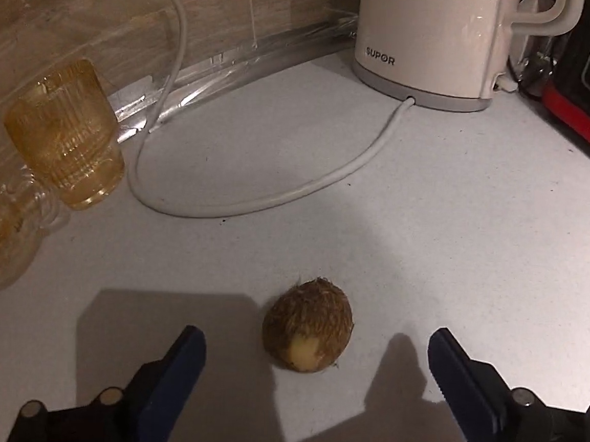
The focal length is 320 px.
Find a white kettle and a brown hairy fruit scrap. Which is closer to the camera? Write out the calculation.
White kettle: at (444, 6), depth ≈ 16.7 cm
Brown hairy fruit scrap: at (307, 331), depth ≈ 10.7 cm
Comparison: 10.7 < 16.7
Answer: brown hairy fruit scrap
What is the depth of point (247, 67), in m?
0.266
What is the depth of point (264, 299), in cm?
14.3
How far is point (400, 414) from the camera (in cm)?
11.3
